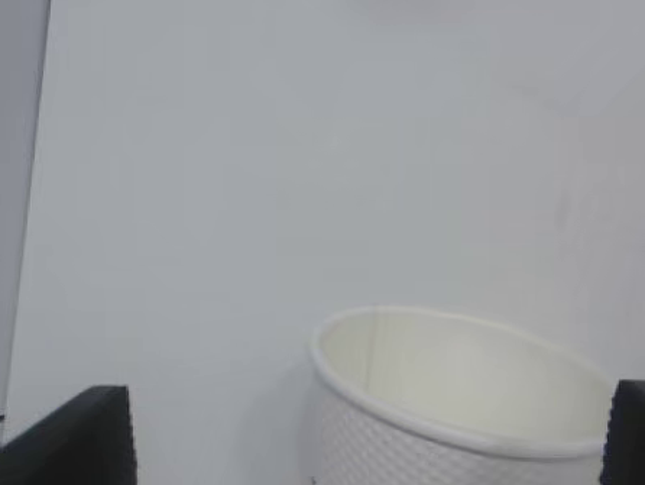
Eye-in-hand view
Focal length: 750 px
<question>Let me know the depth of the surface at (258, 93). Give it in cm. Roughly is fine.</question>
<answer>approximately 35 cm</answer>
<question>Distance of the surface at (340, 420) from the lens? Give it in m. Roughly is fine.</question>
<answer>approximately 0.17 m</answer>
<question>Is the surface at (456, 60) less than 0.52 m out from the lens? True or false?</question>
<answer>true</answer>
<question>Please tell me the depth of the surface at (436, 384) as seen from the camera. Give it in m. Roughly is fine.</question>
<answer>approximately 0.29 m</answer>
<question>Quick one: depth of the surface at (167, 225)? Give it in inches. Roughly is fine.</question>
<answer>approximately 15 in</answer>
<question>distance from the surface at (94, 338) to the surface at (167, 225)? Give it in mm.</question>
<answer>approximately 71 mm</answer>
